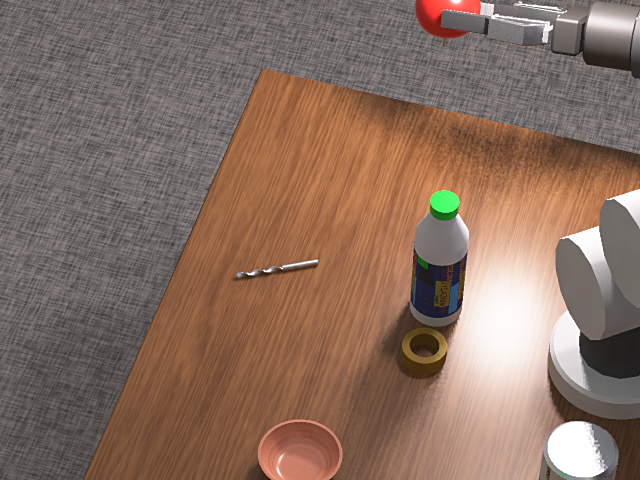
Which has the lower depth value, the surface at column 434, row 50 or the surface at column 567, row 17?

surface at column 567, row 17

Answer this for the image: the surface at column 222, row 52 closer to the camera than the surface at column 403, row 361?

no

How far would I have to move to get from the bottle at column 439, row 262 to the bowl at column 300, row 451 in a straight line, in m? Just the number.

0.24

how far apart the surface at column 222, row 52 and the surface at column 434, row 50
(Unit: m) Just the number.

0.33

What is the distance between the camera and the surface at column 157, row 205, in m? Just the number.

3.55

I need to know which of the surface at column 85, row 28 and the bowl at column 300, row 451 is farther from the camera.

surface at column 85, row 28

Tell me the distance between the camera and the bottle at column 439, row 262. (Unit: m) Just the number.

2.55

